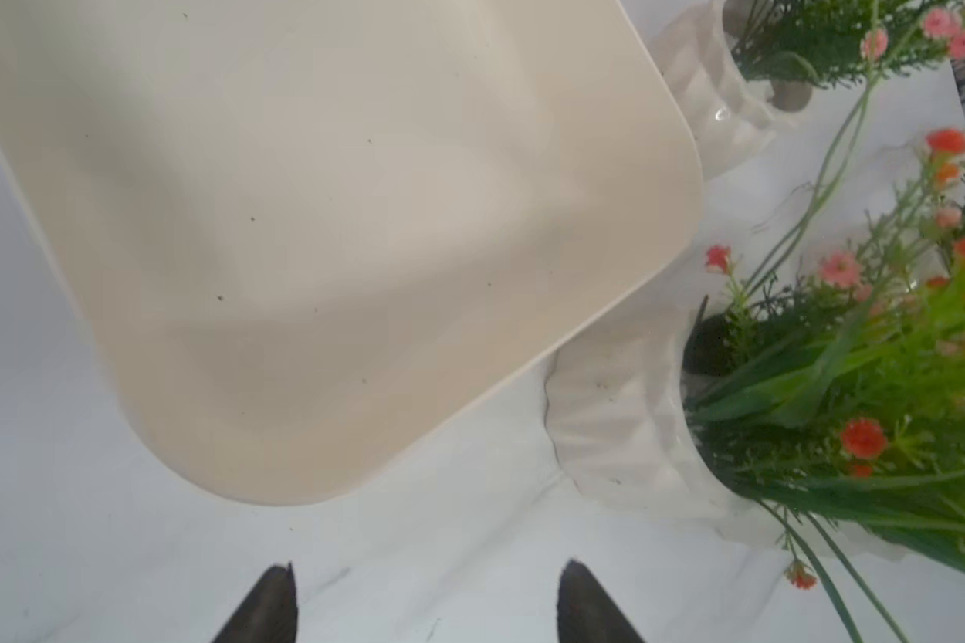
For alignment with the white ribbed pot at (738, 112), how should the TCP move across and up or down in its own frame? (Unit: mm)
163mm right, then 48mm up.
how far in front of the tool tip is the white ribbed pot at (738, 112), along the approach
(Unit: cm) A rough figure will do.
23cm.
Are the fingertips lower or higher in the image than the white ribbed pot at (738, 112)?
Lower.
